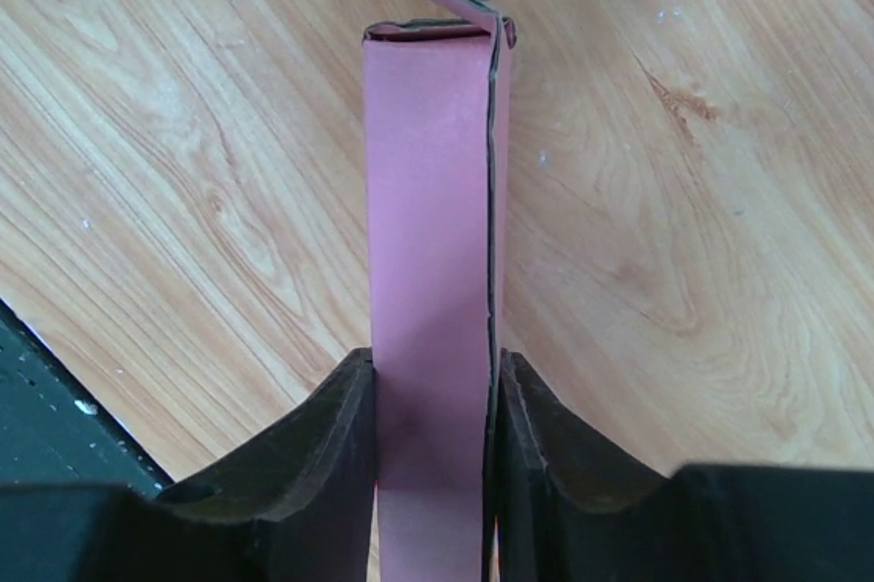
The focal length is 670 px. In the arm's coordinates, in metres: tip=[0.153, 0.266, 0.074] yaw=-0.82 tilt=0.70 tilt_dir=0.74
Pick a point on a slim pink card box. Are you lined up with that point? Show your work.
Slim pink card box: at (437, 75)
Going straight down, the gripper lands at: (406, 370)
Gap right in the picture: about 0.007 m
Gap up in the picture: about 0.060 m
Picture right, in the arm's axes = (cos(yaw), sin(yaw)) = (cos(-0.82), sin(-0.82)) = (0.682, -0.731)
Picture up, in the arm's axes = (-sin(yaw), cos(yaw)) = (0.731, 0.682)
Move = gap right * picture right + gap up * picture up = 0.007 * (0.682, -0.731) + 0.060 * (0.731, 0.682) = (0.049, 0.036) m
Target = tip + move = (0.153, 0.266) + (0.049, 0.036) = (0.202, 0.302) m
Distance to move = sqrt(0.049^2 + 0.036^2) = 0.061 m
Lined up (within 0.02 m)? 0.061 >= 0.02, so no
